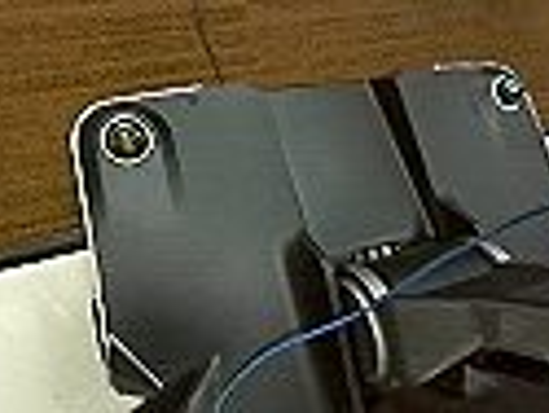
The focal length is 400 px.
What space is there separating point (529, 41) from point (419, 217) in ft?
2.626

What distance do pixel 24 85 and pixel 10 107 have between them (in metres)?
0.042

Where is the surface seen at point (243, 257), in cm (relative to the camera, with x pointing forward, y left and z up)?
(43.1, 3.3, -5.5)

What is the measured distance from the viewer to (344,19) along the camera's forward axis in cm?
85.5

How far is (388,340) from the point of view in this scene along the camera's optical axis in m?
0.354

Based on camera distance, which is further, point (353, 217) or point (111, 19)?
point (111, 19)

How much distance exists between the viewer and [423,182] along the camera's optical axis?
53.1cm

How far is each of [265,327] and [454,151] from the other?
0.353 m

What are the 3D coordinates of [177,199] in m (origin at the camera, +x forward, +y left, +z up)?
(0.431, 0.104, 0.007)

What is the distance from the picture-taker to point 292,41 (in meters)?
0.774

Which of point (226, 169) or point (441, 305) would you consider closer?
point (441, 305)

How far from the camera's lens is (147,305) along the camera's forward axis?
0.402 meters

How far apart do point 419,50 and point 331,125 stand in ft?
1.716

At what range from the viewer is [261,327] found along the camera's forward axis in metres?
0.415

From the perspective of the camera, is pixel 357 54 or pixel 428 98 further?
pixel 357 54

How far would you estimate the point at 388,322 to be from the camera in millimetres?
351

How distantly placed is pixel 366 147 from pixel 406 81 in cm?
10.9

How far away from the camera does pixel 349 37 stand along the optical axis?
0.835 m

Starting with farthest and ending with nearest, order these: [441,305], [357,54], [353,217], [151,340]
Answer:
[357,54] → [353,217] → [151,340] → [441,305]

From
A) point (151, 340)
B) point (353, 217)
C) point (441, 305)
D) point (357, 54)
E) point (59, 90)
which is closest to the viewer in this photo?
point (441, 305)

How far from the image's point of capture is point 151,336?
39.7cm

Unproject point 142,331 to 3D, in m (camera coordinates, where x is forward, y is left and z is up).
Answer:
(0.396, 0.131, -0.125)

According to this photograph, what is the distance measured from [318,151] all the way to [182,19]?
0.408 meters
